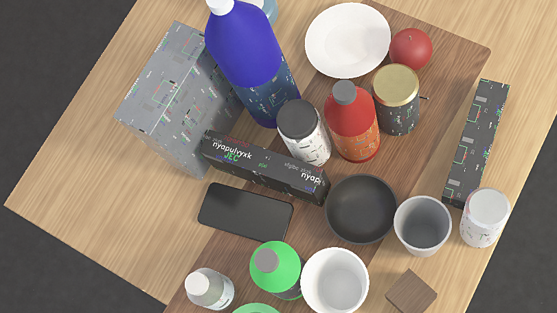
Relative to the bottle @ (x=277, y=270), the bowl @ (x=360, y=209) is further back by 13.4 cm.
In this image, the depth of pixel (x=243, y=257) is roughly 92.9 cm.
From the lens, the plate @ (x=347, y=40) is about 100.8 cm away.
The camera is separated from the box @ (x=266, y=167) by 88.0 cm.
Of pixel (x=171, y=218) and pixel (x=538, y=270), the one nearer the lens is pixel (x=171, y=218).
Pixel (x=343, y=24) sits 102.1 cm from the camera.
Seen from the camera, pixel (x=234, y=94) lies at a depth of 96.0 cm.
